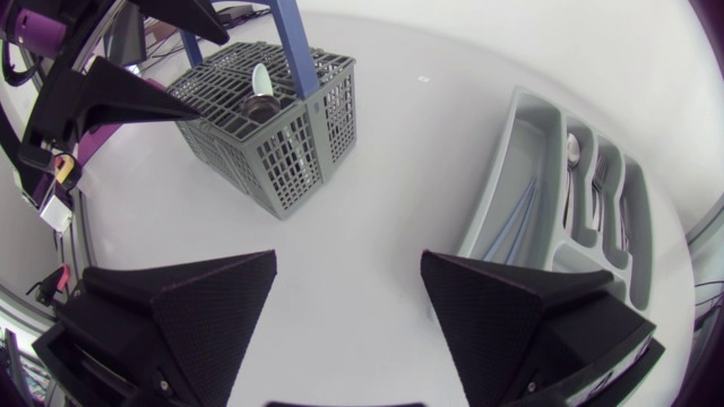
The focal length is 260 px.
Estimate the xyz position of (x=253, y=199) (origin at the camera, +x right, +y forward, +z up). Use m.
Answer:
(-0.110, 0.277, -0.010)

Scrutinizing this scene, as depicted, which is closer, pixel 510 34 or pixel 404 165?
pixel 404 165

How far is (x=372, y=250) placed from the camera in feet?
0.800

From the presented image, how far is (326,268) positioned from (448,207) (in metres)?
0.144

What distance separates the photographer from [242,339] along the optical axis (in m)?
0.073

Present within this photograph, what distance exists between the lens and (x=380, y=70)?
447 millimetres

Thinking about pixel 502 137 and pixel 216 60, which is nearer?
pixel 502 137

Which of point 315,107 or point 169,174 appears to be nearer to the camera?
point 315,107

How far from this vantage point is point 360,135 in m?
0.340

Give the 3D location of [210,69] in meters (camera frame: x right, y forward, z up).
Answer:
(-0.174, 0.259, 0.150)

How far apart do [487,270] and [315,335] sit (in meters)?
0.184

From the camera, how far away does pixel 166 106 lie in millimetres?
104

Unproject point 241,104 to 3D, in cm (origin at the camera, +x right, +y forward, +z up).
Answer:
(-9.3, 19.5, 7.3)

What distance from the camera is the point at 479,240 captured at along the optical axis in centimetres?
23.7

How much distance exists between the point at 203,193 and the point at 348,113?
213mm

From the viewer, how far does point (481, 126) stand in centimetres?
34.3

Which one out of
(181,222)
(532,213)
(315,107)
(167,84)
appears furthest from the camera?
(167,84)

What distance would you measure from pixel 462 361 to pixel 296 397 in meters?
0.175

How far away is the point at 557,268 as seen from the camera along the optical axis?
0.196 metres

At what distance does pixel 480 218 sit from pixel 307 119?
0.568 ft

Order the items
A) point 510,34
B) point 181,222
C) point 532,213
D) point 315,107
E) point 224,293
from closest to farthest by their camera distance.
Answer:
point 224,293
point 315,107
point 532,213
point 181,222
point 510,34

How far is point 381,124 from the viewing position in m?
0.351

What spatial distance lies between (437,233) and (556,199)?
13.8 cm
